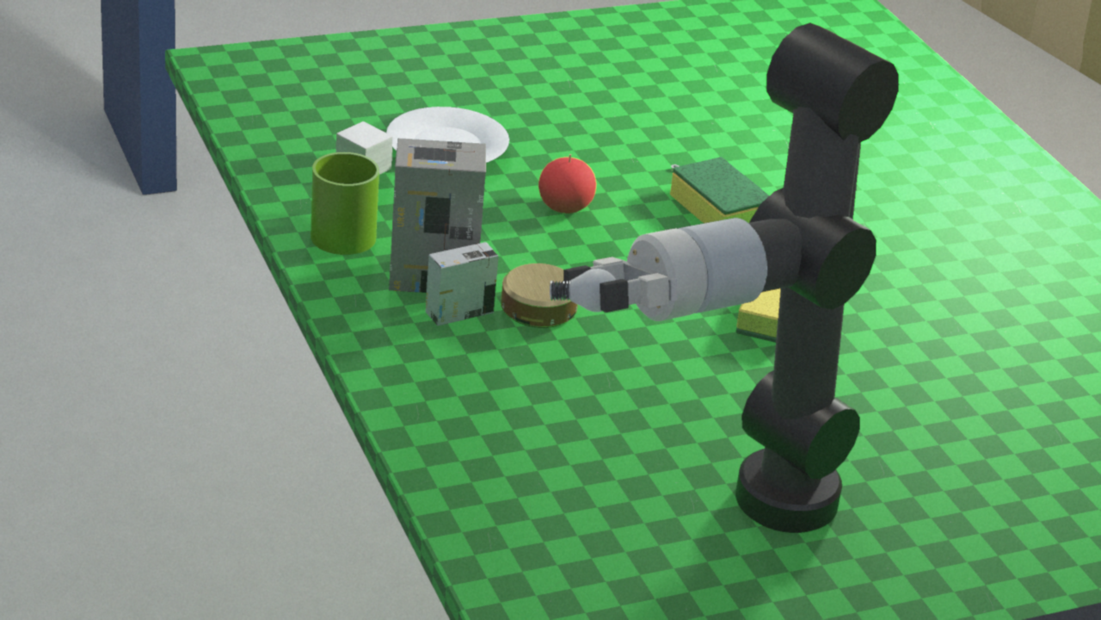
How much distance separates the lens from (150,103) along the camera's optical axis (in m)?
4.253

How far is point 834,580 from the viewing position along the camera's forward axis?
82.64 inches

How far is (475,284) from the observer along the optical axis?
2398 mm

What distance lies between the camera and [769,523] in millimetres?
2149

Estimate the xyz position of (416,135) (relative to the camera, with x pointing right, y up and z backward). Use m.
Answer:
(-0.166, 0.217, -2.746)

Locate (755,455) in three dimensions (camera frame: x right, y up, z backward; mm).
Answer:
(204, -145, -2196)

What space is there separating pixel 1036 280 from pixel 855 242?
2.555 ft

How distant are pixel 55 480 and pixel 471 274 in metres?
1.442

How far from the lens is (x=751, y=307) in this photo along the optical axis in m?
2.428

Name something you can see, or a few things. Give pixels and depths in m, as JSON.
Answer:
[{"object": "mug", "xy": [344, 203], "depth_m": 2.471}, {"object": "box", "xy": [461, 283], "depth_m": 2.388}]

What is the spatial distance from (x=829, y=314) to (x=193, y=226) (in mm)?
2453

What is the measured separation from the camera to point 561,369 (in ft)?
7.723

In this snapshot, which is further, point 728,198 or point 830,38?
point 728,198

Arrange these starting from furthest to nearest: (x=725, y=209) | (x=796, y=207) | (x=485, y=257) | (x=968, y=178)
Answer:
(x=968, y=178) > (x=725, y=209) > (x=485, y=257) > (x=796, y=207)

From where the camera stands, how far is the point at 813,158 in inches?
74.05

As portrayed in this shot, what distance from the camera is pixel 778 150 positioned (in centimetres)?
280.2

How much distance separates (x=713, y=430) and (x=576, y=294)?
53.3 centimetres

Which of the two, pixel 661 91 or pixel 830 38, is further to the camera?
pixel 661 91
